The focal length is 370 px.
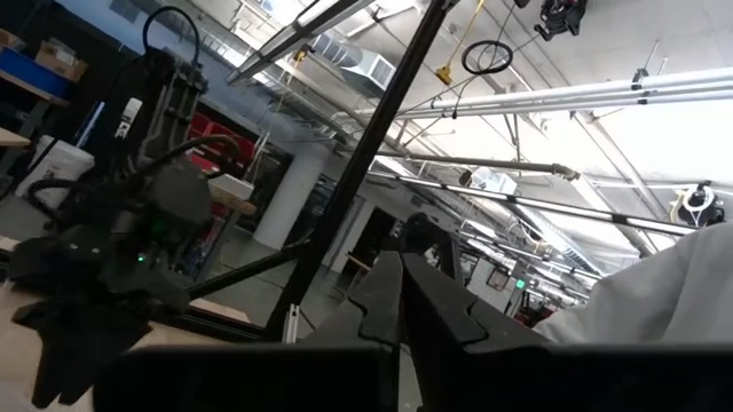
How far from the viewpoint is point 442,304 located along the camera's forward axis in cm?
7.3

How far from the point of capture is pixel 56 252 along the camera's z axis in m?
0.307

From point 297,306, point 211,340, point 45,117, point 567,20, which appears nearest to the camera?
point 211,340

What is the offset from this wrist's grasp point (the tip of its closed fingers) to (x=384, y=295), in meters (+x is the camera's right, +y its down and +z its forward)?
(-0.007, -0.001, -0.033)

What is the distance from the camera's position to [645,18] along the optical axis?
92.24 inches

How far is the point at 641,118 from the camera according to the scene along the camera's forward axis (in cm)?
312.0

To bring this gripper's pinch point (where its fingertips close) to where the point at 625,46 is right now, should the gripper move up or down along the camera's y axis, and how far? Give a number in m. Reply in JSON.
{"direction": "up", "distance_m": 1.175}

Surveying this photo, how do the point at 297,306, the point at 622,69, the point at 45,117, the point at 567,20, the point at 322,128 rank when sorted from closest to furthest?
the point at 297,306, the point at 567,20, the point at 622,69, the point at 45,117, the point at 322,128

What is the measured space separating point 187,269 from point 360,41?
3.011 m

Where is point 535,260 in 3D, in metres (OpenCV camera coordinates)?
(2.314, 0.713, 5.144)

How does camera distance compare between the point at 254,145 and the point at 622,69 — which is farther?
the point at 254,145

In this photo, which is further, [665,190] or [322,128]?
[322,128]

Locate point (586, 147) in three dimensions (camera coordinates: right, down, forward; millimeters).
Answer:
(2260, -646, 3821)

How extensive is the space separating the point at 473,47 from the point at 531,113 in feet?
4.138

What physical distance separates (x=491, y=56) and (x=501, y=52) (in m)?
0.089

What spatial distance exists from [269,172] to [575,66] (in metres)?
3.793

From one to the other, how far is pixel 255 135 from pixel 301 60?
1.189 meters

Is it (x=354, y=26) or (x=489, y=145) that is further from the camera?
(x=489, y=145)

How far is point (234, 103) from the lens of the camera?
198.49 inches

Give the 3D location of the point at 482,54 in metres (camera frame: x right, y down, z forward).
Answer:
(0.865, -1.181, 2.812)

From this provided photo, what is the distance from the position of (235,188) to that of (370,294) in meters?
2.963

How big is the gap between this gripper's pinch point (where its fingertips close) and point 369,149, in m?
0.702

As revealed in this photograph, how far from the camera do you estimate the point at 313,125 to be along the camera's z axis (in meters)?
5.372

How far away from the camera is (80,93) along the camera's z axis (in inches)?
140.57

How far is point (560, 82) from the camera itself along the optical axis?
3.313 metres

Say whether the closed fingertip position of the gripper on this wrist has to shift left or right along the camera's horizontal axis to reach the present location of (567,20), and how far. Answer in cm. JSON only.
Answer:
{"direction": "right", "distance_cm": 128.4}

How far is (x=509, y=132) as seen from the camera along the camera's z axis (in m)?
4.185
